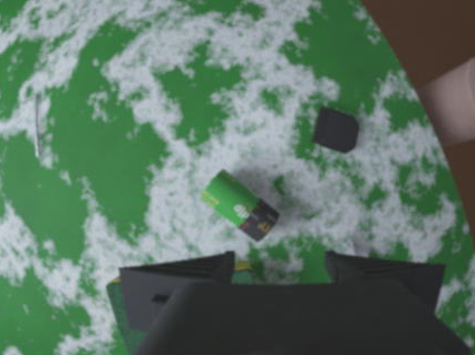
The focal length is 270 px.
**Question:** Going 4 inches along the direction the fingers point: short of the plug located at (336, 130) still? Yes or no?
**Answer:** No.

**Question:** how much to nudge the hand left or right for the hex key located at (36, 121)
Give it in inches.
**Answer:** Left: 8.2 inches.

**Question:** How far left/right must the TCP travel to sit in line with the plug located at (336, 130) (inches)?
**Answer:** Right: 1.9 inches.

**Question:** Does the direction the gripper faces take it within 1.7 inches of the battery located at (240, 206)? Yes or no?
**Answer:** Yes.

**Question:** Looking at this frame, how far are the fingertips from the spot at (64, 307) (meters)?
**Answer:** 0.200 meters.

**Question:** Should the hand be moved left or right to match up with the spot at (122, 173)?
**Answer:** Left.

